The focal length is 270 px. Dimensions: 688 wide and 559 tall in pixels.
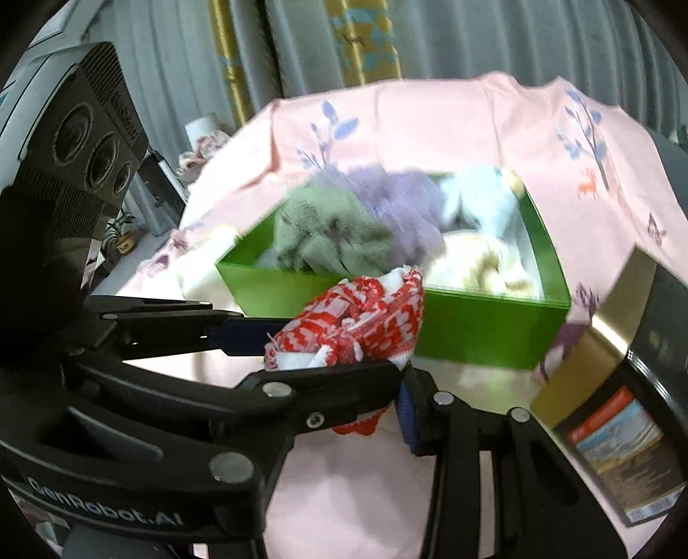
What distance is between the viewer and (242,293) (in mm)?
222

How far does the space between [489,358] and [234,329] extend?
0.520 ft

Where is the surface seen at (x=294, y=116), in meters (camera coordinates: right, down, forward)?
(-0.125, -0.402, 0.547)

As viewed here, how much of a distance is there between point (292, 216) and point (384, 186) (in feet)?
0.275

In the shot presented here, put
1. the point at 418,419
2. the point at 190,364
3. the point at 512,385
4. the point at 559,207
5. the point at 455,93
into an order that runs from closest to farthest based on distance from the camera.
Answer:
the point at 418,419, the point at 512,385, the point at 190,364, the point at 559,207, the point at 455,93

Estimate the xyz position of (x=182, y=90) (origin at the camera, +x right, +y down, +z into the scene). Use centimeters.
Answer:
(-88.0, -102.7, 93.1)

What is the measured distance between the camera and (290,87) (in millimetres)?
862

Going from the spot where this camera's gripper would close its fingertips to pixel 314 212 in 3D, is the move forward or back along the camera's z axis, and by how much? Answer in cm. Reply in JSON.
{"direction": "forward", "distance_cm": 3.8}

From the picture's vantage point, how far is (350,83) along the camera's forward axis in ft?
2.630

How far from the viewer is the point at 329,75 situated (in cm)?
80.9

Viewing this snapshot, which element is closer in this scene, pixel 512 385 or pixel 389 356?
pixel 389 356

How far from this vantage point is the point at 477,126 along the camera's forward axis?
1.303ft

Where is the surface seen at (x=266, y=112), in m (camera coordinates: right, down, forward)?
(-0.213, -0.455, 0.584)

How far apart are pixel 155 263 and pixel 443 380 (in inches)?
19.02

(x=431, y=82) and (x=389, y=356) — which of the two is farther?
(x=431, y=82)

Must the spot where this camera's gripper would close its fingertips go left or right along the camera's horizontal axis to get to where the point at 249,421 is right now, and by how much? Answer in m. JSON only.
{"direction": "left", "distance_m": 0.021}

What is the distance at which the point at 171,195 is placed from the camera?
1.102 metres

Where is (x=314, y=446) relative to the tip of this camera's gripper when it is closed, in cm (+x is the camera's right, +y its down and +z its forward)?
(-2.1, 7.1, 1.7)

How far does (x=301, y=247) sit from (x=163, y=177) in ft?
4.341

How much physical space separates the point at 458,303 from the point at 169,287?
25.7 centimetres

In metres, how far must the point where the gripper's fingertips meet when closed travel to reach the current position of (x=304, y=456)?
0.082

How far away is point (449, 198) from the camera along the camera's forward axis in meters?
0.214

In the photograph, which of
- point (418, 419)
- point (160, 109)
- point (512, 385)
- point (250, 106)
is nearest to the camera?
point (418, 419)

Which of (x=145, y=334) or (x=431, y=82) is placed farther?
(x=431, y=82)

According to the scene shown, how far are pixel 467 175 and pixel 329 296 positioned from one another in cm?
18.6

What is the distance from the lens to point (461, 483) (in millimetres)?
41

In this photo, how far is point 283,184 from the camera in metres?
0.526
